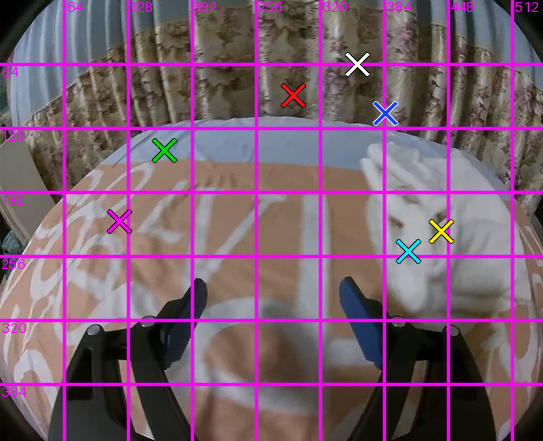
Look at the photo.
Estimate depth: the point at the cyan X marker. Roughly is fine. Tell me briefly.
Close to 6 inches.

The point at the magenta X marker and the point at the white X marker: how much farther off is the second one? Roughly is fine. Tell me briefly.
Roughly 10 inches.

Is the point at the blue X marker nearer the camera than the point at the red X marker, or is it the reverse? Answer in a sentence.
The point at the blue X marker is the nearer one.

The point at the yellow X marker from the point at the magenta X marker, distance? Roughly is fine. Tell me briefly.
About 13 inches, straight-line.

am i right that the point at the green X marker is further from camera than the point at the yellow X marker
Yes.

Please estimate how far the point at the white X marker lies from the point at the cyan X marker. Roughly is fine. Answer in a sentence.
That's roughly 25 inches.

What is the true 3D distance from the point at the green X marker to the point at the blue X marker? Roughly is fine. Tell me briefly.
26 inches

